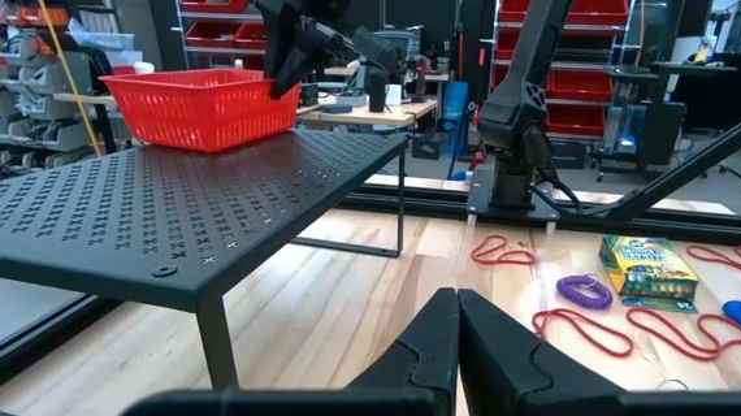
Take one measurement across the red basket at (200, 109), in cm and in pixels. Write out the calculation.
True size ≈ 15.3 cm
Edges: (125, 116), (295, 105)
Size in the image = √((295 − 125)² + (116 − 105)²) = 170 px
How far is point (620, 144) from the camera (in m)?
3.63
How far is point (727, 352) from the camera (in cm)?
35.1
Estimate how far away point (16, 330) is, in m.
0.32
